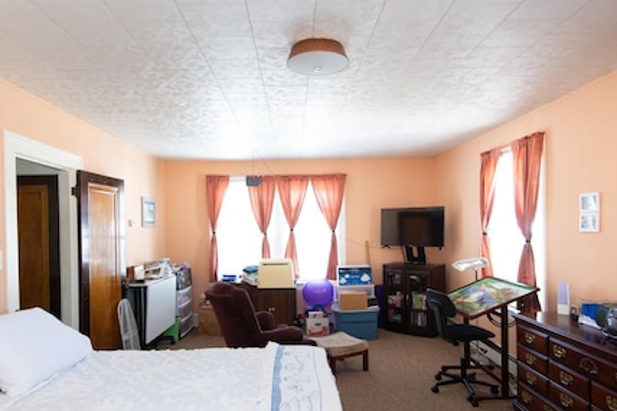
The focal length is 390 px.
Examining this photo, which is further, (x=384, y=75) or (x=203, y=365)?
(x=384, y=75)

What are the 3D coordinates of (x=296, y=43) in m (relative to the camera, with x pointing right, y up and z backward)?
(-0.08, 0.96, -2.38)

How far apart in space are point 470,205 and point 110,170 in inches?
181

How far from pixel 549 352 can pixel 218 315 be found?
2.72m

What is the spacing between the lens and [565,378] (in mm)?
2564

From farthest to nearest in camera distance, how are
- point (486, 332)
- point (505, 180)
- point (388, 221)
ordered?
point (388, 221) → point (505, 180) → point (486, 332)

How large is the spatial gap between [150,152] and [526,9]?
4880 mm

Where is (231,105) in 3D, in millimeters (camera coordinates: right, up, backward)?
(-703, 884, -3538)

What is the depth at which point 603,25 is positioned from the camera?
2.28m

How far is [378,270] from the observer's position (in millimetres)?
6274

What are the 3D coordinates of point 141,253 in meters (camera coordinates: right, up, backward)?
(-2.33, -0.68, -5.31)

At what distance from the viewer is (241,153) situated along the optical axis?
5675mm

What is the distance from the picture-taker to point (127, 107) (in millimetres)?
3561

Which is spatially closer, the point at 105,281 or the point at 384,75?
the point at 384,75

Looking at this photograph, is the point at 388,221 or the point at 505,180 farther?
the point at 388,221

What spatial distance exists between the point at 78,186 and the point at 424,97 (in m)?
3.32

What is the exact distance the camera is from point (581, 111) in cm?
328

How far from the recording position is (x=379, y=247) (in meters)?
6.30

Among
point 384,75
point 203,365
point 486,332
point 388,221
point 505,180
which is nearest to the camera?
point 203,365

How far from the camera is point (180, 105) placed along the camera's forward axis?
352 centimetres

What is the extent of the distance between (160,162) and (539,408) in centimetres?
573

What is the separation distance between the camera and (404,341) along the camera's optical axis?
17.3ft

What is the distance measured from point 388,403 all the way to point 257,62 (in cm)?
300
